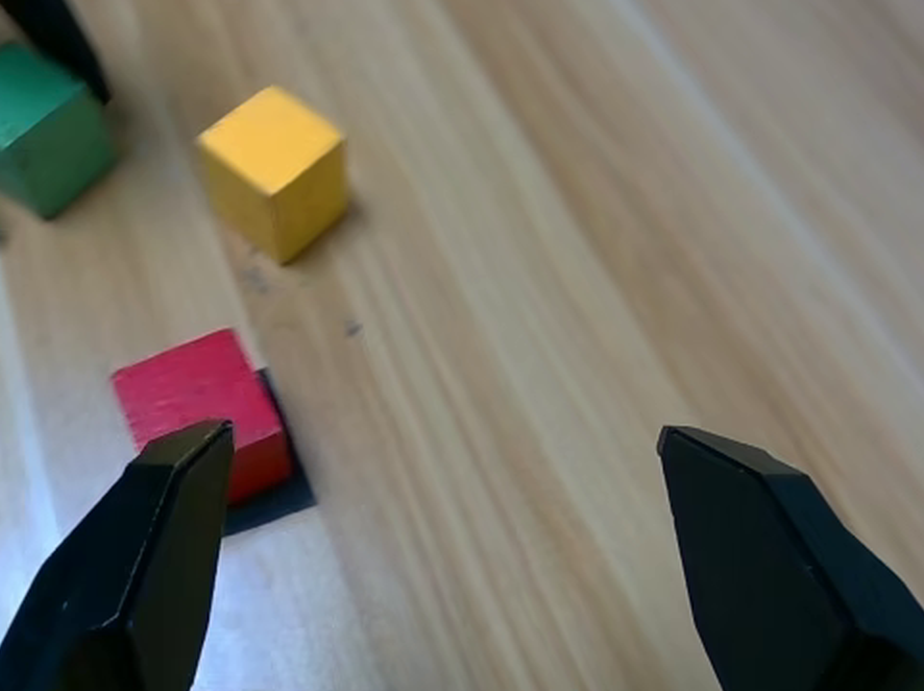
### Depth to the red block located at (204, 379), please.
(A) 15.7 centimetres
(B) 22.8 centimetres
B

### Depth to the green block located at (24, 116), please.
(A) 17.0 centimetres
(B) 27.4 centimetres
B

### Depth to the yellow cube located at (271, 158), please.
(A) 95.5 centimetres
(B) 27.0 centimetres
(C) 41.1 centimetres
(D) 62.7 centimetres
B

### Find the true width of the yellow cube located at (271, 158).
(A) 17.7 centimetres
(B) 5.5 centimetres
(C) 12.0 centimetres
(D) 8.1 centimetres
B

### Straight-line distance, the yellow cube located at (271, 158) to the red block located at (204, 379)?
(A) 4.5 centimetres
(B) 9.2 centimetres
B

